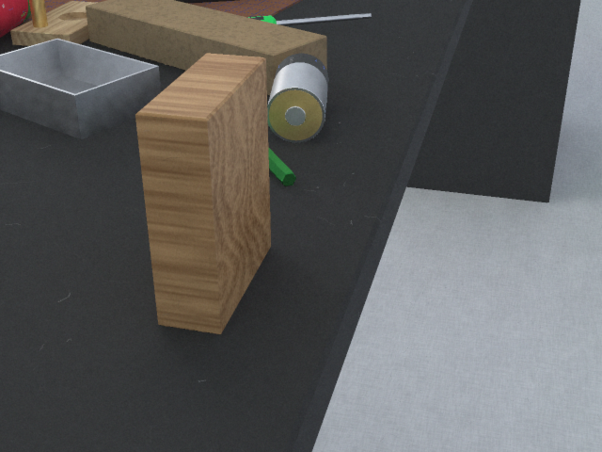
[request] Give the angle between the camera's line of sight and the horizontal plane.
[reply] Roughly 29 deg.
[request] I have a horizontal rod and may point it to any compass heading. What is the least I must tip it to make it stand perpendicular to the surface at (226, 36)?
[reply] Roughly 89 deg.
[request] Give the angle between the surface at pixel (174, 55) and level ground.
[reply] Roughly 90 deg.
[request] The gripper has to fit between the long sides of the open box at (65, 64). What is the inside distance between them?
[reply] Roughly 6 cm.
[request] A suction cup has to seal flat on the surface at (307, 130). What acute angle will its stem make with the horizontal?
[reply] Roughly 0 deg.
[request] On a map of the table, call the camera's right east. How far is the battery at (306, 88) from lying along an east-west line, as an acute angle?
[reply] Roughly 87 deg.
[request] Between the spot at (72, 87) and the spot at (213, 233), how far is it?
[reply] Roughly 30 cm.
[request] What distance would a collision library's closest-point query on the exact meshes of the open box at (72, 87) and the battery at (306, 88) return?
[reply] Roughly 7 cm.
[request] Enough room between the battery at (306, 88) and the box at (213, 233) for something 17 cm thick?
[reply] No.
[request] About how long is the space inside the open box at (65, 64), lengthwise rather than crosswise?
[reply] Roughly 9 cm.
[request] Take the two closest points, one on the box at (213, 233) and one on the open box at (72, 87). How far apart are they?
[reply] Roughly 15 cm.
